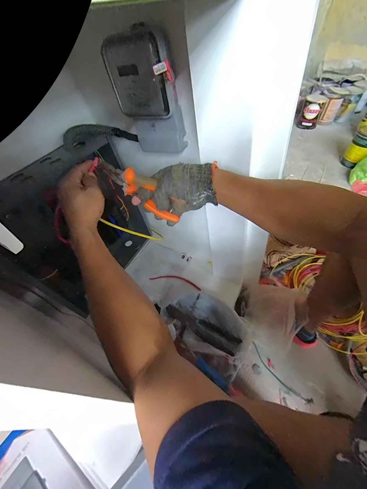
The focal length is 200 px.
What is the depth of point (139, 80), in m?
0.36
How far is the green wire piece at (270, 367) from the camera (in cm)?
63.2
